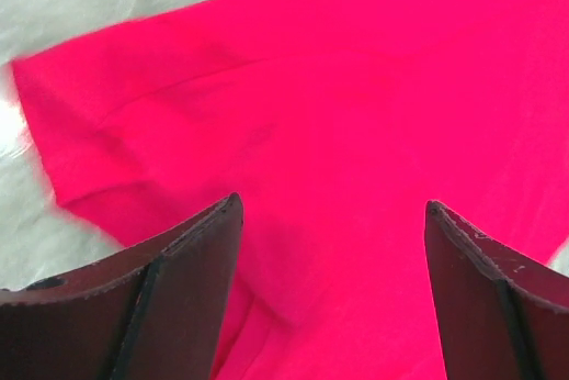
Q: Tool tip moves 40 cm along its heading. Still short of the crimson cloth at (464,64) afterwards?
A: no
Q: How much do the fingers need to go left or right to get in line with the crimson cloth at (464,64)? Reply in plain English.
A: 11.1 cm to the right to line up with the crimson cloth at (464,64).
